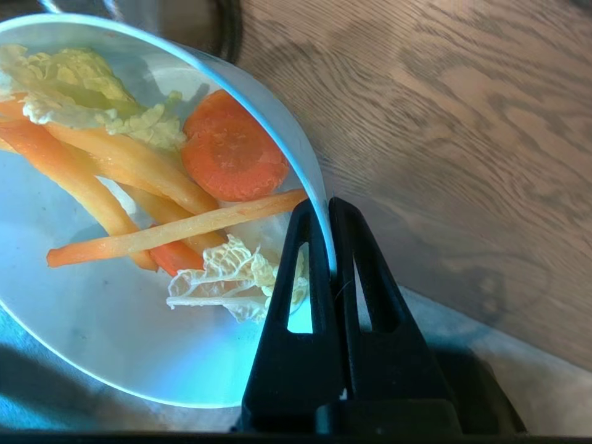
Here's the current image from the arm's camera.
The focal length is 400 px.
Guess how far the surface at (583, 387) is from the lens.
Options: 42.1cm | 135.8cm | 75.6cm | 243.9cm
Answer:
75.6cm
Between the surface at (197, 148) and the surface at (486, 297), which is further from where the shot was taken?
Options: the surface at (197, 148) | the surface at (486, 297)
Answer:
the surface at (486, 297)
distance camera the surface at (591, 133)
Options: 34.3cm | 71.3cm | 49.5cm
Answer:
49.5cm
